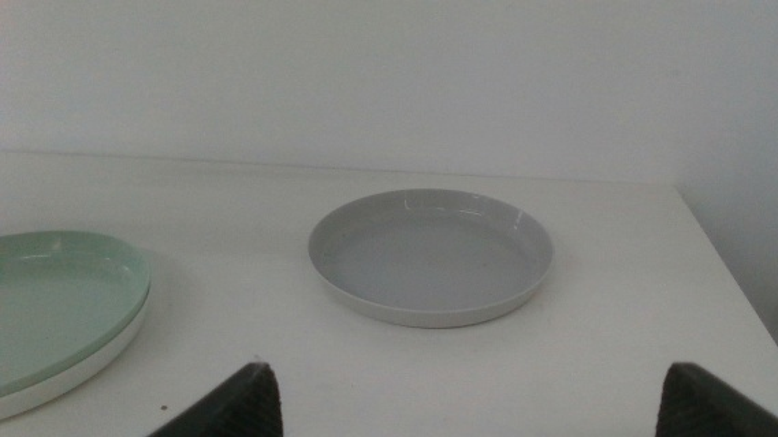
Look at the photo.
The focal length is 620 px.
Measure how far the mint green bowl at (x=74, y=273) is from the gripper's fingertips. 41.4 centimetres.
